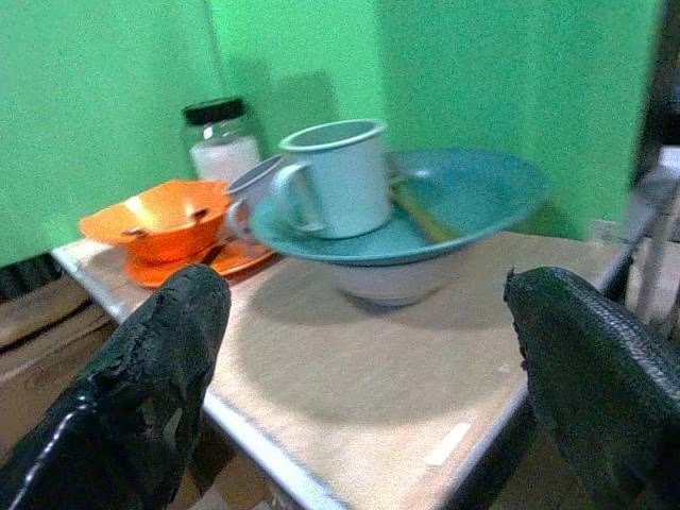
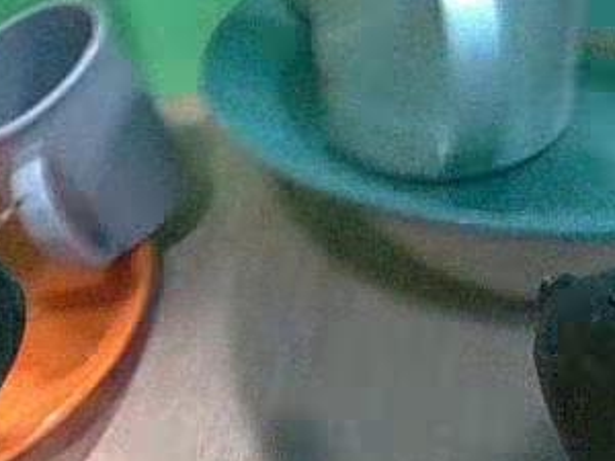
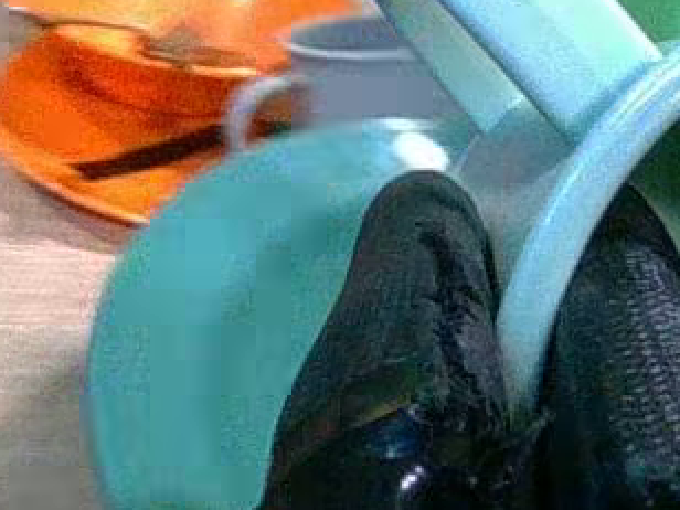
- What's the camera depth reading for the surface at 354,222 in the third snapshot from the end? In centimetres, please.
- ~31.0 cm
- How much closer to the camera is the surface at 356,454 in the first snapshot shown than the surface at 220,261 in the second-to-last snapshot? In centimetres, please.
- 9.7 cm
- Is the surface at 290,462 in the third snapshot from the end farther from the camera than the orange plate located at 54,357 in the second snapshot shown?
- no
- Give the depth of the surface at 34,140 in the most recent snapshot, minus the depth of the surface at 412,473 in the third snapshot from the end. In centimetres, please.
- 16.5 cm
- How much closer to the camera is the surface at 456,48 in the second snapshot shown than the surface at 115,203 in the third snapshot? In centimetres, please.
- 15.1 cm
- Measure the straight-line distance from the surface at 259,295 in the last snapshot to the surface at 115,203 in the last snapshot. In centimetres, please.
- ~13.6 cm
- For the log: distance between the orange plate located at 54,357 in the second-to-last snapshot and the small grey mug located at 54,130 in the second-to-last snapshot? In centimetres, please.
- ~7.8 cm
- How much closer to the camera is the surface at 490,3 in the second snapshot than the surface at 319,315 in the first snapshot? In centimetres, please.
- 14.1 cm
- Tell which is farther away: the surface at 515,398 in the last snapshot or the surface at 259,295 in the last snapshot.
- the surface at 259,295 in the last snapshot
